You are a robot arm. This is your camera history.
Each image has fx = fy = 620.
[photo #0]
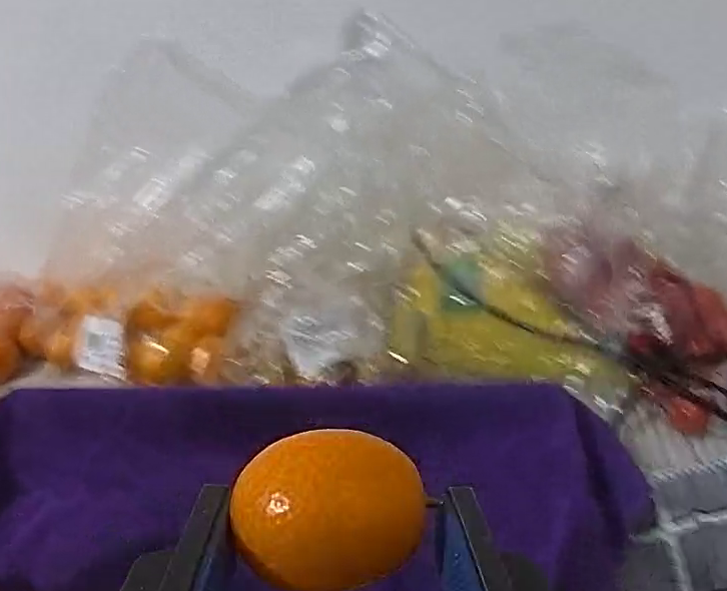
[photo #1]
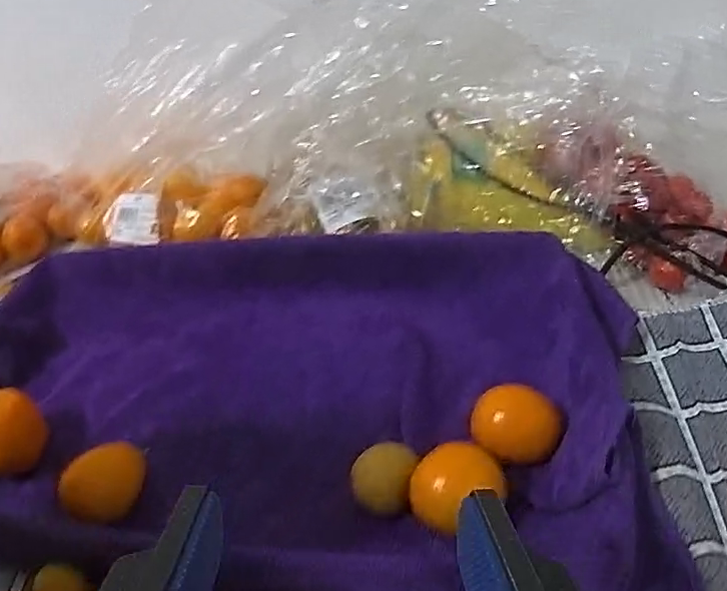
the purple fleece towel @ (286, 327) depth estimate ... 33.8 centimeters.
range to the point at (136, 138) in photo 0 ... 36.4 centimeters.
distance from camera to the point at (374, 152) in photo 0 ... 34.3 centimeters.
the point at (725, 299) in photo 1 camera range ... 29.9 centimeters.
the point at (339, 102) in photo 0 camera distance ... 37.3 centimeters.
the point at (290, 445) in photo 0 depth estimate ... 11.2 centimeters.
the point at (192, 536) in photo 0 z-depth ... 9.5 centimeters.
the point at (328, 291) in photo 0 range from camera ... 35.3 centimeters.
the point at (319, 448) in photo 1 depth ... 26.3 centimeters.
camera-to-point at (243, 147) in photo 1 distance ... 42.6 centimeters.
